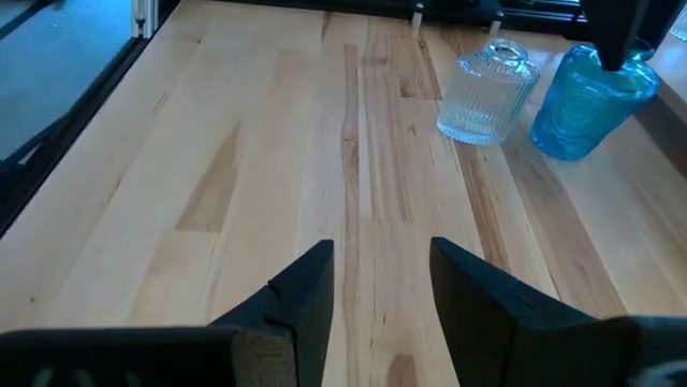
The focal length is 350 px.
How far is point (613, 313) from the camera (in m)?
0.22
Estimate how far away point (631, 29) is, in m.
0.23
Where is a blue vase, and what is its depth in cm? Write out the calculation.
Location: (595, 97)
Opposite edges: (561, 60), (618, 125)
Size in pixels = √((618 − 561)² + (125 − 60)²) = 86 px
Real size ≈ 7.0 cm
Distance = focal length × real size ÷ size in pixels = 350 × 7.0 ÷ 86 = 28.5 cm
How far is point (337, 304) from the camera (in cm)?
21.1
